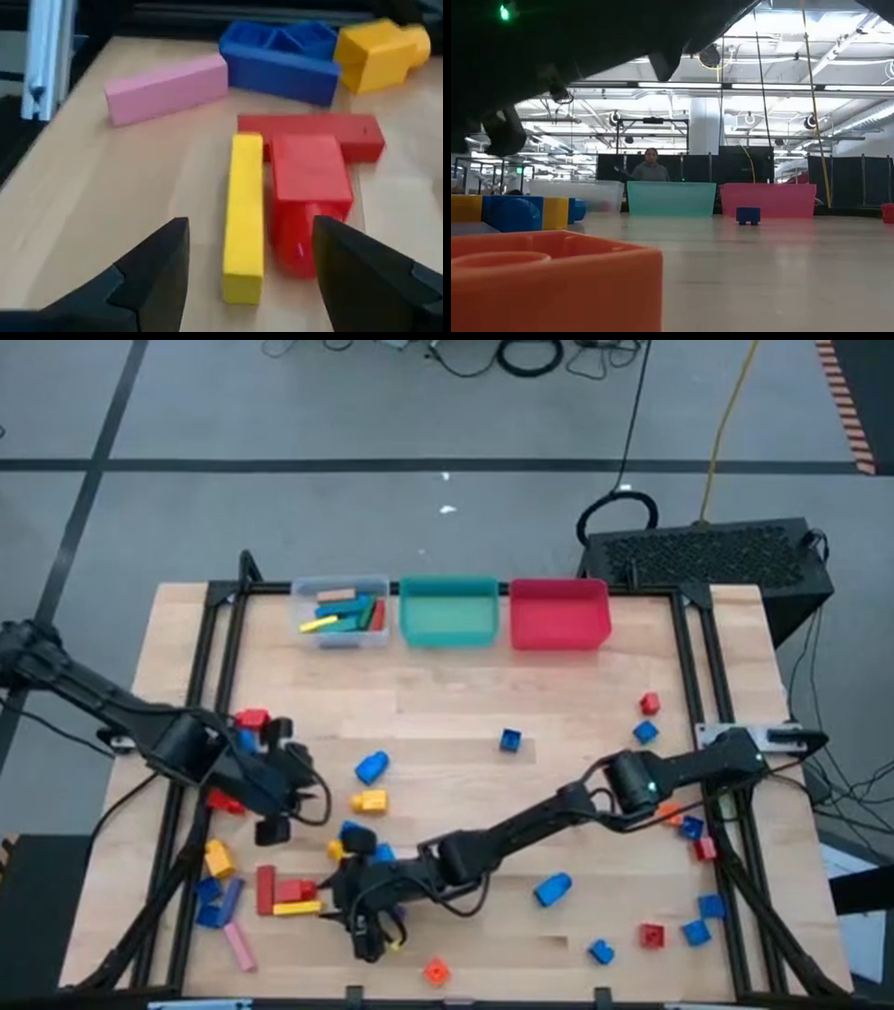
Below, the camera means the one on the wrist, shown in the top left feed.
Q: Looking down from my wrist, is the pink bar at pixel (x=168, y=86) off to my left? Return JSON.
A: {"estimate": true}
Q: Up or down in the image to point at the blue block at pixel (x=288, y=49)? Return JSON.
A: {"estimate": "up"}
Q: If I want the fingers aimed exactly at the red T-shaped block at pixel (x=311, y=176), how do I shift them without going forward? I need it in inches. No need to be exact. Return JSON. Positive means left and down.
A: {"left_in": -1, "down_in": 0}
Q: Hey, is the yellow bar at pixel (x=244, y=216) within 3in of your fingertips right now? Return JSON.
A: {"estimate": true}
